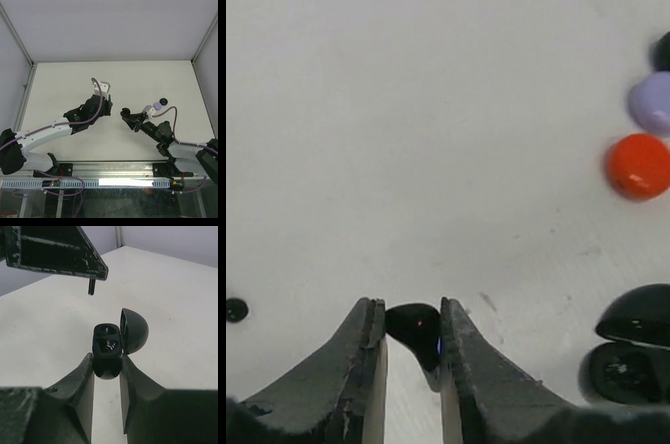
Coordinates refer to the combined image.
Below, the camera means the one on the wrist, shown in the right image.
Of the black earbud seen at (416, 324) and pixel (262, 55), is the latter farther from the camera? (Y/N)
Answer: Y
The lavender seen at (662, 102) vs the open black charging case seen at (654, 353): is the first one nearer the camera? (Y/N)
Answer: N
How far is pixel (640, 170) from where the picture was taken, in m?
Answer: Its depth is about 0.383 meters.
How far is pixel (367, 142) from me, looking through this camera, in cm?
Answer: Maybe 36.2 centimeters.
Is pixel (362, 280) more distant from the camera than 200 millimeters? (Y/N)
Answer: Y
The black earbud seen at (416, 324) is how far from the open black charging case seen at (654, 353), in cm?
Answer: ~8.2 centimeters
